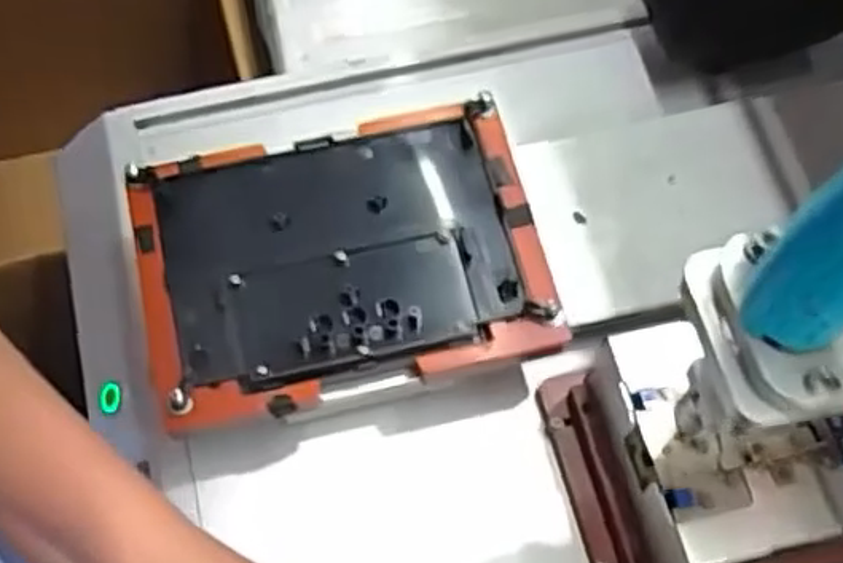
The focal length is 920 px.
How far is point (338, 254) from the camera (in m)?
0.503
